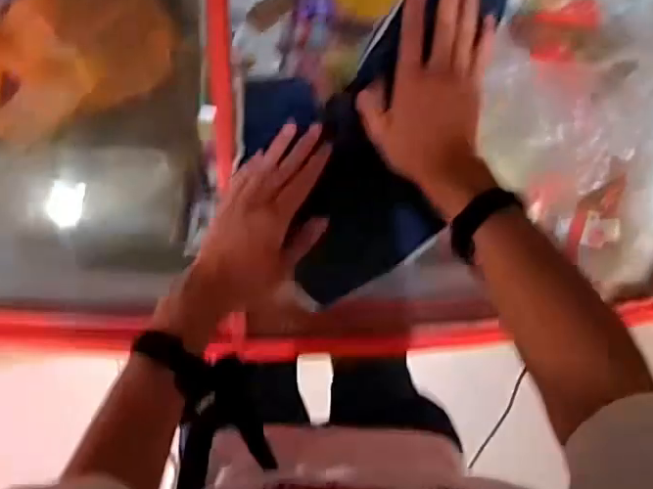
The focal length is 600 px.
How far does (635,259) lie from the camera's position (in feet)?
2.575

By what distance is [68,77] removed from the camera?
691 millimetres

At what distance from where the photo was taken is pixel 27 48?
2.175 ft

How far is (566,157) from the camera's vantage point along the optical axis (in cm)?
70.2
